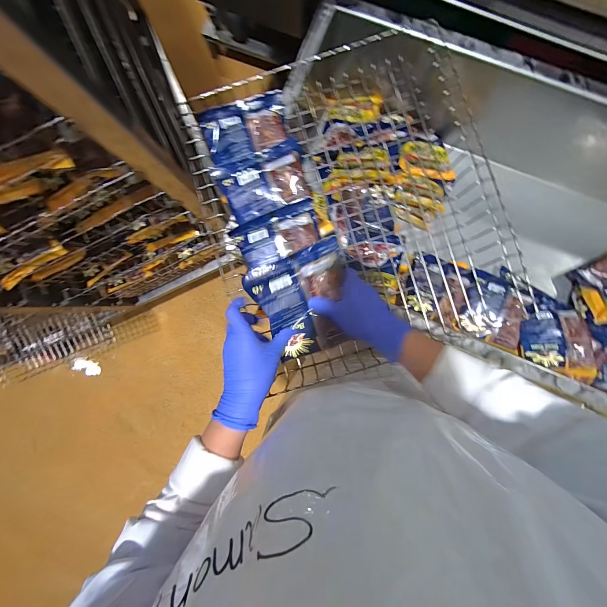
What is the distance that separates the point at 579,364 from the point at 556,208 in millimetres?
375

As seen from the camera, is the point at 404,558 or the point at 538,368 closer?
the point at 404,558

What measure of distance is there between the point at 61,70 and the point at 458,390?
47.9 cm

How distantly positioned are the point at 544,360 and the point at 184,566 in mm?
726

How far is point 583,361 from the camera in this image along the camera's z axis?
0.587 m

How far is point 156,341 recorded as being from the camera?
1315 mm

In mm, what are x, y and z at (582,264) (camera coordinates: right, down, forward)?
(688, -96, 685)

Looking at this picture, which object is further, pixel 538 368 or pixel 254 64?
pixel 254 64

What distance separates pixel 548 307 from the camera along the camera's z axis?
2.050 ft

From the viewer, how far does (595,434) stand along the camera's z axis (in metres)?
0.226

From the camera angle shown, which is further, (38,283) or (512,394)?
(38,283)

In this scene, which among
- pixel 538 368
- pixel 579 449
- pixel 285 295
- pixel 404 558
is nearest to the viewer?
pixel 404 558

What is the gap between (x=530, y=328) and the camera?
2.039 ft

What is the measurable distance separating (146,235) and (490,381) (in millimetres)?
725

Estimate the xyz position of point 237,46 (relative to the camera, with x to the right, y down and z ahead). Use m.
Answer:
(-0.293, -1.135, 1.228)

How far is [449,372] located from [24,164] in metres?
0.551

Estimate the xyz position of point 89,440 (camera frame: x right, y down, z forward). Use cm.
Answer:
(-103.3, 66.2, 134.0)

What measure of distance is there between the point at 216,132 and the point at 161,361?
1.153 m

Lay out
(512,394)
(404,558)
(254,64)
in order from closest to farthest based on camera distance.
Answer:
(404,558) < (512,394) < (254,64)

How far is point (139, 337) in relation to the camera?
1309 millimetres

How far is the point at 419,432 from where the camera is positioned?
19.8 cm

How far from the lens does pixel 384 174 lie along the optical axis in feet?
2.042

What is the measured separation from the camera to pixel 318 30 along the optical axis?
0.512m
